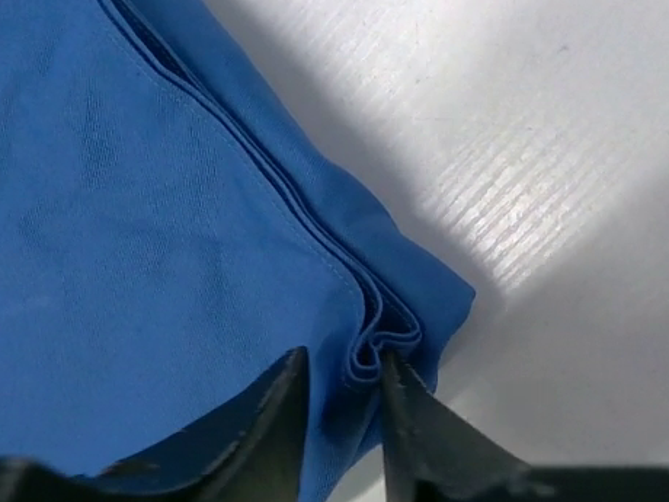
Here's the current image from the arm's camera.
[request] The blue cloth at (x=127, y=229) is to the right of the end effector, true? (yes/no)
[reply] No
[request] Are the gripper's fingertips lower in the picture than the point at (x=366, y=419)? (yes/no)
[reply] No
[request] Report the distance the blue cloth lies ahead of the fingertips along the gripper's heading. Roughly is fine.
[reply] About 4cm
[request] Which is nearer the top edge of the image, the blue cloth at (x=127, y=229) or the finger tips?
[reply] The blue cloth at (x=127, y=229)
